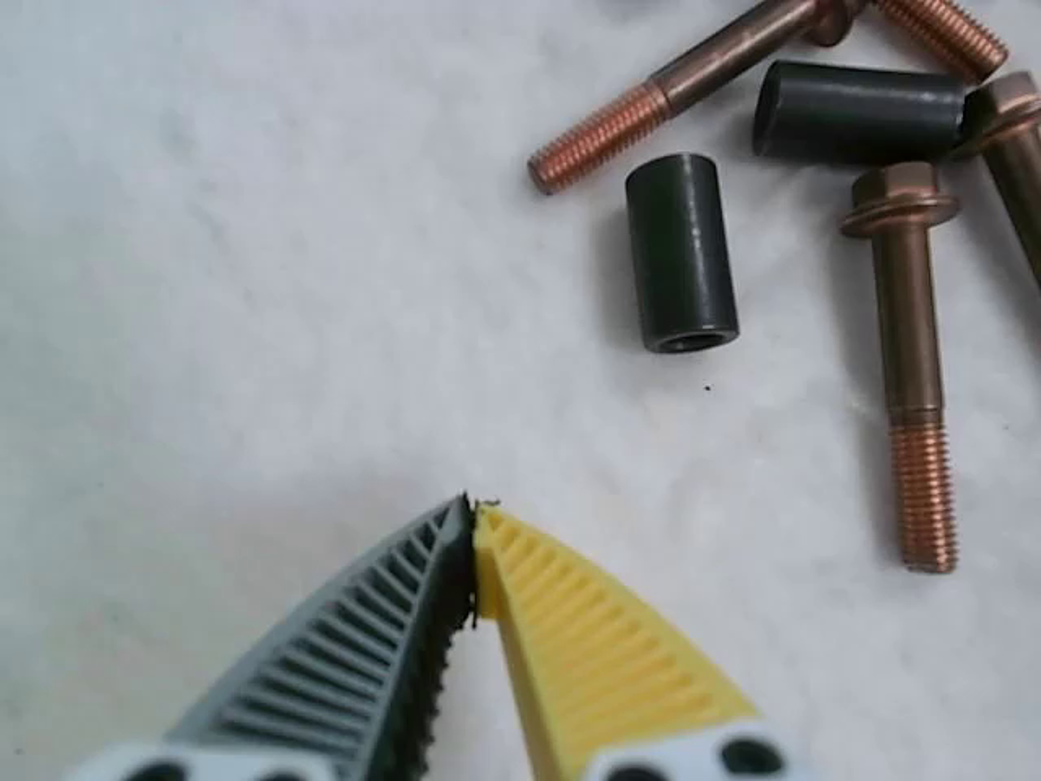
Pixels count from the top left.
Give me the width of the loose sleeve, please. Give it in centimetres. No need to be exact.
2 centimeters
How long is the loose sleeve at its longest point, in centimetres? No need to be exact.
4 centimeters
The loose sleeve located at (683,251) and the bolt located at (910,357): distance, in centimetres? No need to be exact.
5 centimeters
